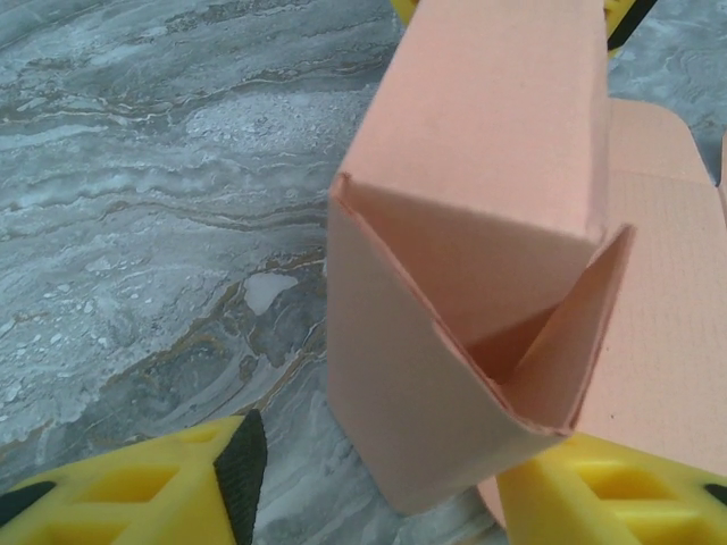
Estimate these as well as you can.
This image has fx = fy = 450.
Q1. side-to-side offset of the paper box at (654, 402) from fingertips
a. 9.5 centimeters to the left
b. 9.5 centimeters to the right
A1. b

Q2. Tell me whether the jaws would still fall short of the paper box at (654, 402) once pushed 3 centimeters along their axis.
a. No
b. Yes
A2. b

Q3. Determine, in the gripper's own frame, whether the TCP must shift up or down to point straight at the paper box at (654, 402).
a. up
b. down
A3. b

